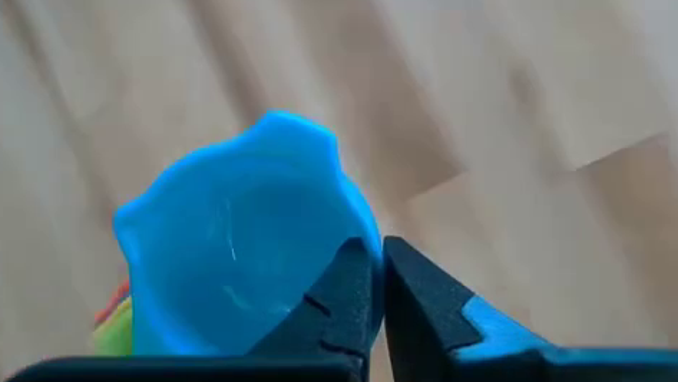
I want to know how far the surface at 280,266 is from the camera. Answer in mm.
117 millimetres or so.
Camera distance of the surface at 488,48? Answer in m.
Somewhere near 0.206 metres.
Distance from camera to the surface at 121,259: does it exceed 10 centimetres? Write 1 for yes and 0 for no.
1
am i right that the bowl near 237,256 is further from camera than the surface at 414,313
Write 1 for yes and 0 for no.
1
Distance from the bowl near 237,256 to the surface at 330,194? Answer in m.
Somewhere around 0.030 metres.
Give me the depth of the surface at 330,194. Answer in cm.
It's 10.9 centimetres away.
